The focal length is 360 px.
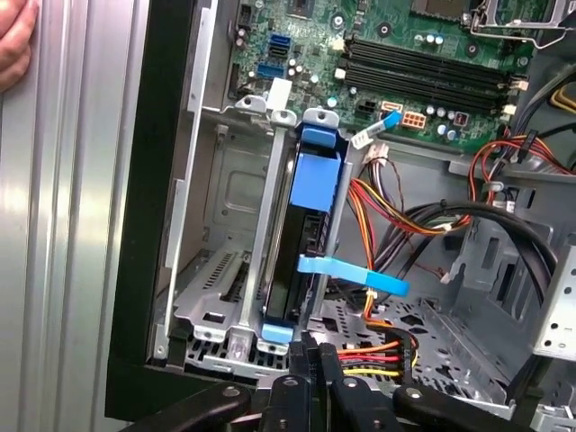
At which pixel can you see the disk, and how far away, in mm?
[315,225], 188 mm

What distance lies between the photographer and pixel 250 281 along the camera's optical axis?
193 mm

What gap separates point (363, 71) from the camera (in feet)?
0.972

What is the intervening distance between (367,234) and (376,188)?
48 millimetres

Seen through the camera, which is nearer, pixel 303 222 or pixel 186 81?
pixel 186 81

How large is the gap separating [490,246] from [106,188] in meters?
0.348

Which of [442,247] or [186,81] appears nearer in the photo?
[186,81]

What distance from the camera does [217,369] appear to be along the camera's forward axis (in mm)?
187

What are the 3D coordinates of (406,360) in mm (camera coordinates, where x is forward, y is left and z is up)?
(171, -57, -68)

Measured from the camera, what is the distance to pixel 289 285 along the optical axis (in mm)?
193

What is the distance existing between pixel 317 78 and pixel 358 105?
1.62 inches

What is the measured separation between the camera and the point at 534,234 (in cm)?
22.9

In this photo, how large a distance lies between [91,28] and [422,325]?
39.2 cm

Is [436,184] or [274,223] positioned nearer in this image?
[274,223]

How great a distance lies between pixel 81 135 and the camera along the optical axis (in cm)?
33.4

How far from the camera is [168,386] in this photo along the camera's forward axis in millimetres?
183

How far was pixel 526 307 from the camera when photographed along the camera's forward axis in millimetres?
246

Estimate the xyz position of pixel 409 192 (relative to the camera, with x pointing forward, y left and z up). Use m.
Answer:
(0.331, -0.113, 0.027)
